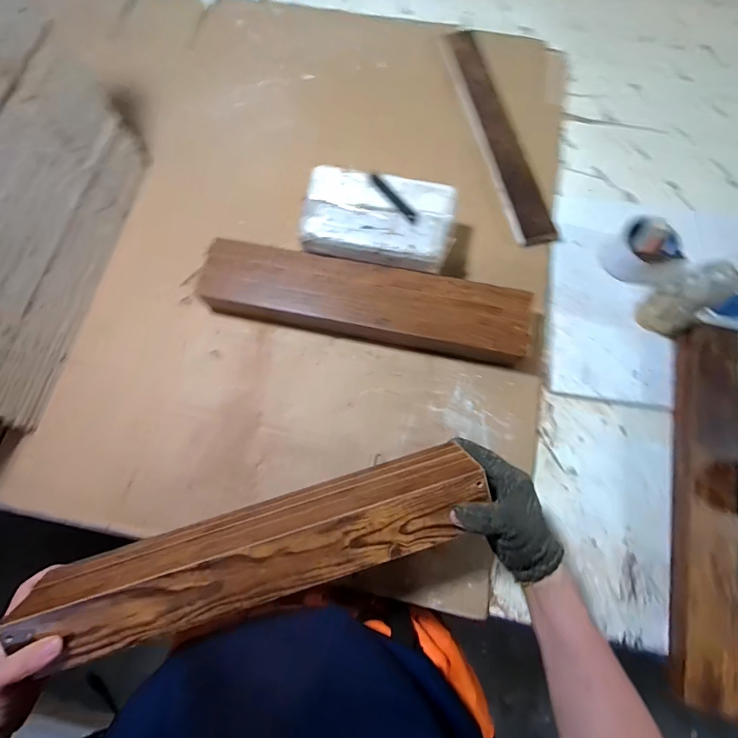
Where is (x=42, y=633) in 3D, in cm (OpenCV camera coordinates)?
(-29.3, 23.6, 36.5)

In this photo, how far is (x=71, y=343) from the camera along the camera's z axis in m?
0.582

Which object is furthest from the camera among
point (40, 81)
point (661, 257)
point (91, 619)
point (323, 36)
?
point (323, 36)

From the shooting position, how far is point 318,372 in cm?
58.8

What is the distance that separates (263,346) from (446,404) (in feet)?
0.914

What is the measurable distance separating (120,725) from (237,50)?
965mm

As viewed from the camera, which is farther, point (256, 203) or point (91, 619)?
point (256, 203)

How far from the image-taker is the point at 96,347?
58.0 cm

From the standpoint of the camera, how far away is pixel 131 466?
548mm

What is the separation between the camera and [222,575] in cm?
37.9

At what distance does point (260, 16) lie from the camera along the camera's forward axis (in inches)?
29.44

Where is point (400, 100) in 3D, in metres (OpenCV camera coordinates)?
(0.056, -0.480, 0.702)

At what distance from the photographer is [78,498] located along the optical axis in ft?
1.729

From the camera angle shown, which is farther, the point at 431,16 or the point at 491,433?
the point at 431,16

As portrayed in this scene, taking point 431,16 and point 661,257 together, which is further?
point 431,16

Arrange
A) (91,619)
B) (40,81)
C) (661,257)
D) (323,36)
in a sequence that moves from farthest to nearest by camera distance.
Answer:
(323,36)
(661,257)
(40,81)
(91,619)

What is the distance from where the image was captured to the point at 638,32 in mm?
748

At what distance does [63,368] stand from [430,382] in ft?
1.739

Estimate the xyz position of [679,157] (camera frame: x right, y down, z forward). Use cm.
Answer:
(53.4, -36.4, 69.2)

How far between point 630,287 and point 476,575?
474 millimetres

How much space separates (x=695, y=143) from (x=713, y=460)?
558mm

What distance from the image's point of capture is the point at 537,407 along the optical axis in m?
0.581

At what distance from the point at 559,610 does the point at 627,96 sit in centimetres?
87.1
